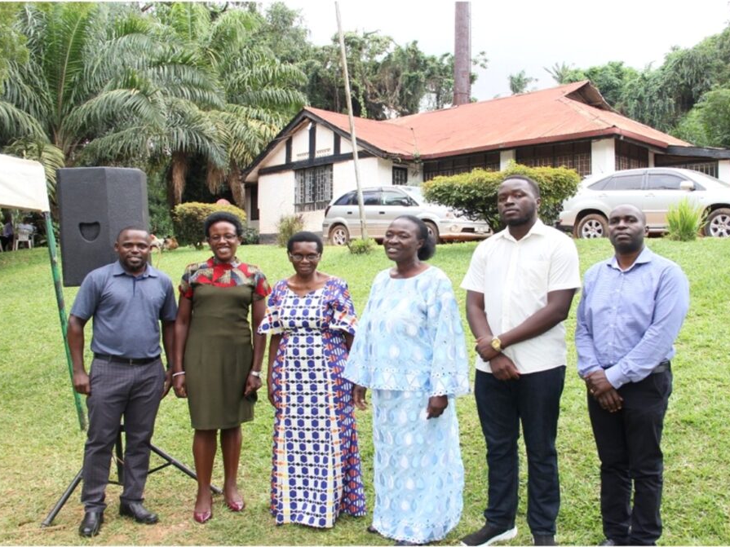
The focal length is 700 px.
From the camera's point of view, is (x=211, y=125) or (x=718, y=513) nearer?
(x=718, y=513)

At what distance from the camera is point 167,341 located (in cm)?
435

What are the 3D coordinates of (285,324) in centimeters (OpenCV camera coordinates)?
(-45, 29, 401)

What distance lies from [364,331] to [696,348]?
3.79 metres

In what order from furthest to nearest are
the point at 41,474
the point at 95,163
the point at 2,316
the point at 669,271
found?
the point at 95,163
the point at 2,316
the point at 41,474
the point at 669,271

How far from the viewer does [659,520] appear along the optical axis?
131 inches

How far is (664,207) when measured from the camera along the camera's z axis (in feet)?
38.7

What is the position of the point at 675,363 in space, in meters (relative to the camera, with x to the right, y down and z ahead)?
(2.65, 0.76, 5.91)

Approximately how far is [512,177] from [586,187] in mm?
9264

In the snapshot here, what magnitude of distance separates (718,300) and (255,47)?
20498 mm

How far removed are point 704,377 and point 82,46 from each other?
696 inches

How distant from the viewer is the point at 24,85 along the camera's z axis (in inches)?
716

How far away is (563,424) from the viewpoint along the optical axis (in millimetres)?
5148

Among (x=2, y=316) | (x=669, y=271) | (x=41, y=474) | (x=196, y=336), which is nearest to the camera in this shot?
(x=669, y=271)

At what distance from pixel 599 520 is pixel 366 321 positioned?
1.77 meters

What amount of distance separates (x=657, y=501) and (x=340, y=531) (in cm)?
171

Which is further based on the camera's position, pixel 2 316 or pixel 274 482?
pixel 2 316

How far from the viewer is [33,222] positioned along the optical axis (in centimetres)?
2289

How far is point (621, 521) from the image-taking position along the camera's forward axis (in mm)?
3501

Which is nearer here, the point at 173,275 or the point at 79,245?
the point at 79,245

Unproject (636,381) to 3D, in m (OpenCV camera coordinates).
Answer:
(1.29, 0.52, 3.30)

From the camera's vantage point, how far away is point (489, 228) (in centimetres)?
1250

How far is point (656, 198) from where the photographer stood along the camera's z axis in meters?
11.9
